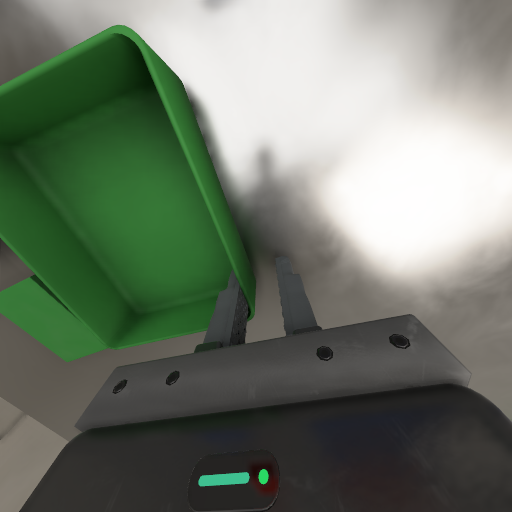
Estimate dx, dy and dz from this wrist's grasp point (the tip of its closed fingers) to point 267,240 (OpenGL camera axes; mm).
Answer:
(5, 26, -3)

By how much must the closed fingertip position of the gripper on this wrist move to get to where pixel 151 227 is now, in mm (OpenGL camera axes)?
(-89, 36, 3)

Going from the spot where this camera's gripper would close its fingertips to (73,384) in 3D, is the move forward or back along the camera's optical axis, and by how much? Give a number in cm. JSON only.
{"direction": "forward", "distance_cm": 10.4}

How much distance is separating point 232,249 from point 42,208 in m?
0.143

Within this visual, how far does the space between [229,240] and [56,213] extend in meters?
0.139

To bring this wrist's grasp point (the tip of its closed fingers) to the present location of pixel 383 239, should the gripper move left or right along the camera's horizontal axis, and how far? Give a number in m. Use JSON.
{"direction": "right", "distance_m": 0.099}

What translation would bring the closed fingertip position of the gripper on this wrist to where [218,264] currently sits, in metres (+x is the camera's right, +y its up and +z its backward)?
(-0.038, 0.006, -0.011)

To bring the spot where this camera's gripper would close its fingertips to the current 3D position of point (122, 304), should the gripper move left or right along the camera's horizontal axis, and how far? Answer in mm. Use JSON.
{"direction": "left", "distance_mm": 130}

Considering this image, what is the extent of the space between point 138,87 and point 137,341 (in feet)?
0.576

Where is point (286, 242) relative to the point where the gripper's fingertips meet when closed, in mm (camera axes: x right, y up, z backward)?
(20, 24, -3)

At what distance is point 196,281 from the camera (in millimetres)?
173

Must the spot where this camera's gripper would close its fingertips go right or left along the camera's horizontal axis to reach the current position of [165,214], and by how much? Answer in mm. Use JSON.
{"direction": "left", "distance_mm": 76}

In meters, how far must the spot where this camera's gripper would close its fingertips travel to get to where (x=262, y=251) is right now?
0.019

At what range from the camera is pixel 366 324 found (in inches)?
2.37

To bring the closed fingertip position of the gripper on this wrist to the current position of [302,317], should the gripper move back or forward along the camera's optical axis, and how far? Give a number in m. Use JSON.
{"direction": "back", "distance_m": 0.068}

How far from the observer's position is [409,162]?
0.129 metres

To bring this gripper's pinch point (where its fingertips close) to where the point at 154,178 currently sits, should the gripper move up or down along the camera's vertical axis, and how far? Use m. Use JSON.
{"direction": "up", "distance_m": 0.069}

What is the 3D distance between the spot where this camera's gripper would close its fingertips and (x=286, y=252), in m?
0.028

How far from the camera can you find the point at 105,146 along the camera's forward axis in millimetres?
127

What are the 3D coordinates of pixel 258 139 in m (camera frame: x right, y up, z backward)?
(0.002, 0.078, -0.125)
